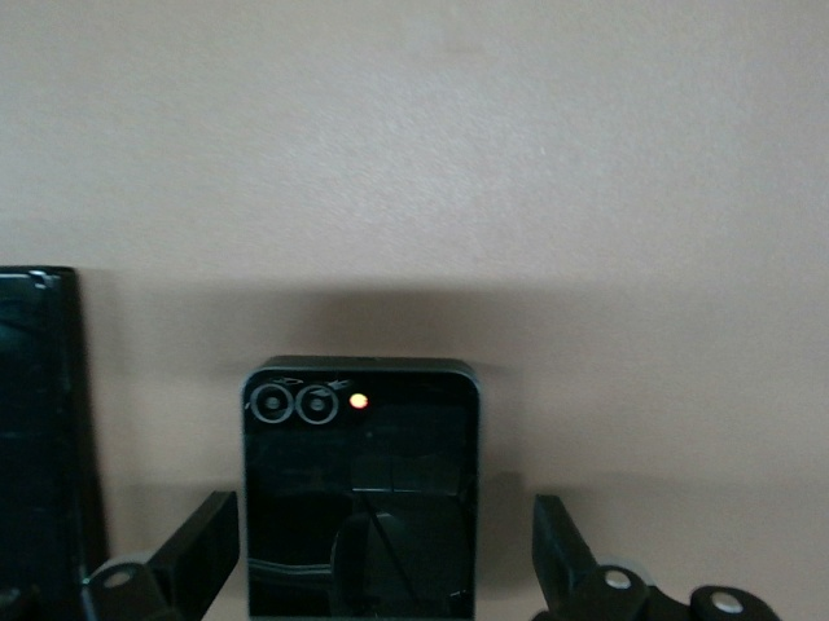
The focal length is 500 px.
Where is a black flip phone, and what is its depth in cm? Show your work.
Position in the image: (360, 490)
Opposite edges: (244, 488), (477, 488)
Size in the image = 477 - 244 = 233 px
True size: about 6.8 cm
Distance = focal length * true size / size in the image = 500 * 6.8 / 233 = 14.6 cm
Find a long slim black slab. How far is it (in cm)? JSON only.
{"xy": [45, 439], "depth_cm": 15.2}
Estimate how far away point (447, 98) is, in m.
0.148
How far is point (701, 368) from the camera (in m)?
0.160
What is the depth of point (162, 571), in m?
0.113
